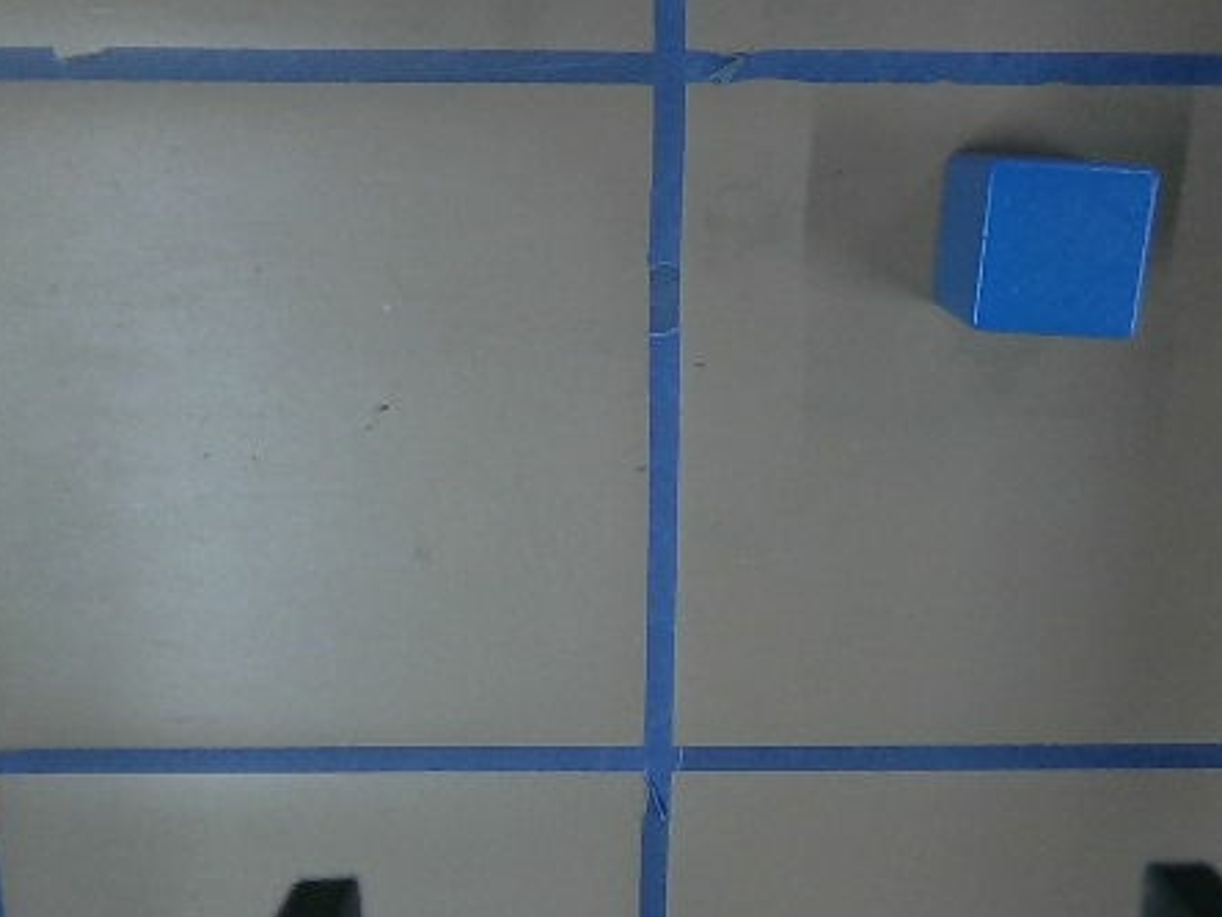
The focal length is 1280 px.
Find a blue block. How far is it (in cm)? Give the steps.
Pixel: (1044, 243)
Endpoints: (940, 237), (1146, 256)
Size in the image = sqrt((1146 - 940)^2 + (256 - 237)^2) = 207 px
Real size: about 6.3 cm
Depth = focal length * real size / size in the image = 1280 * 6.3 / 207 = 39.0 cm
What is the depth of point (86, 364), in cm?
42.2
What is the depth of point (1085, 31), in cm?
40.3
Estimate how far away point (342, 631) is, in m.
0.448
